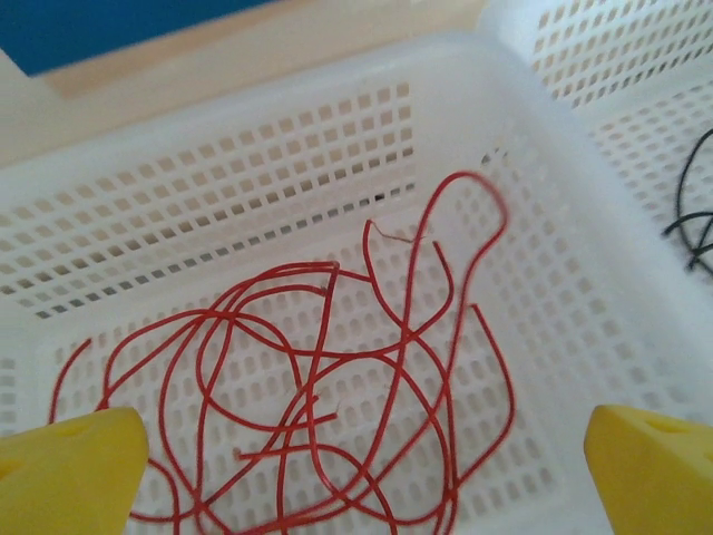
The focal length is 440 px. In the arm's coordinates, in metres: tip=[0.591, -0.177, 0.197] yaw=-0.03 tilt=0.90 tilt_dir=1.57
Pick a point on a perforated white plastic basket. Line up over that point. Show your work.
Perforated white plastic basket: pixel (129, 225)
Where the gripper would land: (375, 458)
Offset right in the picture ~ -0.131 m
Offset up in the picture ~ 0.115 m
Picture right, in the arm's axes = (cos(yaw), sin(yaw)) = (cos(-0.03), sin(-0.03)) = (1.000, -0.030)
Picture up, in the arm's axes = (-sin(yaw), cos(yaw)) = (0.030, 1.000)
Move = offset right * picture right + offset up * picture up = -0.131 * (1.000, -0.030) + 0.115 * (0.030, 1.000) = (-0.128, 0.119) m
Target = tip + move = (0.591, -0.177) + (-0.128, 0.119) = (0.463, -0.058) m
Length of the move = sqrt((-0.128)**2 + 0.119**2) = 0.175 m
Lined up before moving (within 0.02 m)? 0.175 >= 0.02, so no
